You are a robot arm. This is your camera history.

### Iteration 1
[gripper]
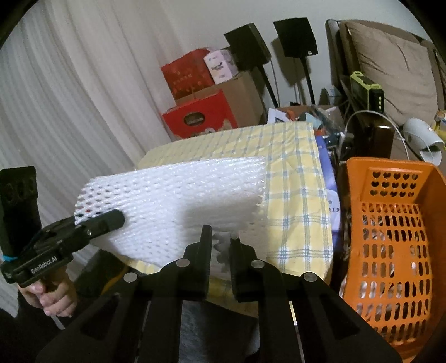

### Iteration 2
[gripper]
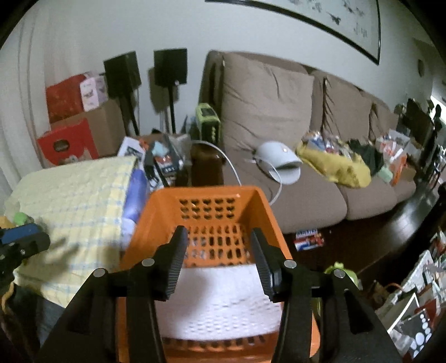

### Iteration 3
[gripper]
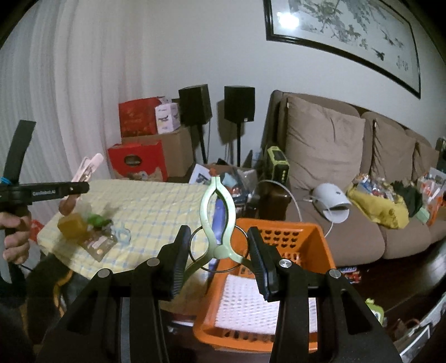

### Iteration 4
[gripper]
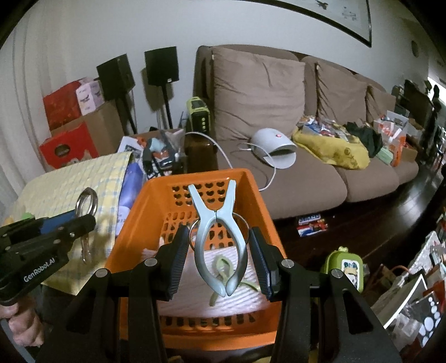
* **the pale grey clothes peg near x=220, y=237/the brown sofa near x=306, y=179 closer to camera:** pale grey clothes peg
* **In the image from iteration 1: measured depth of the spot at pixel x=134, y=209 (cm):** 14.9
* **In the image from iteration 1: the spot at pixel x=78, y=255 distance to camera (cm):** 51.0
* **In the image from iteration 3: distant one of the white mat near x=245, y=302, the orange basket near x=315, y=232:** orange basket
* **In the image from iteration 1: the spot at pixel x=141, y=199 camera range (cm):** 14.9
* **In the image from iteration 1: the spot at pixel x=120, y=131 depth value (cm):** 56.9
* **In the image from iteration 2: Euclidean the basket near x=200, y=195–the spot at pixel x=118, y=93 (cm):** 73.7
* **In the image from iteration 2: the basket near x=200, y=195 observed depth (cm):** 36.7
